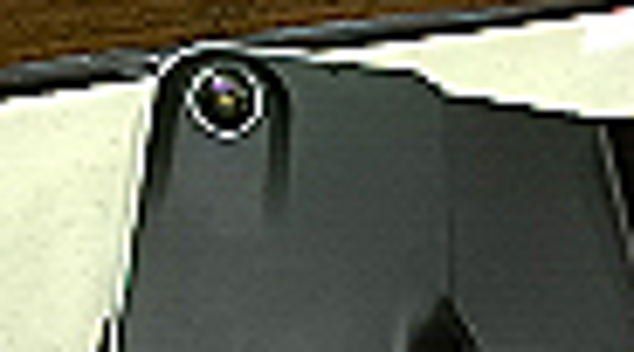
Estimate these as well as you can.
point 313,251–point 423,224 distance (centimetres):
8
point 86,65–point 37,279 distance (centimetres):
25
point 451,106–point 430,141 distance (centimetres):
7
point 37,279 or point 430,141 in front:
point 430,141
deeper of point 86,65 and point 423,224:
point 86,65
